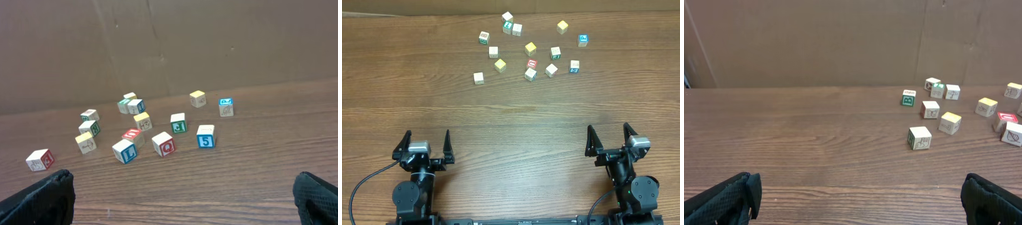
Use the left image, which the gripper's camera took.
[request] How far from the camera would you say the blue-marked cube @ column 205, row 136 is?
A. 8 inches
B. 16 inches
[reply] B.
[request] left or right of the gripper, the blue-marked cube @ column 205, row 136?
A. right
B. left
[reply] A.
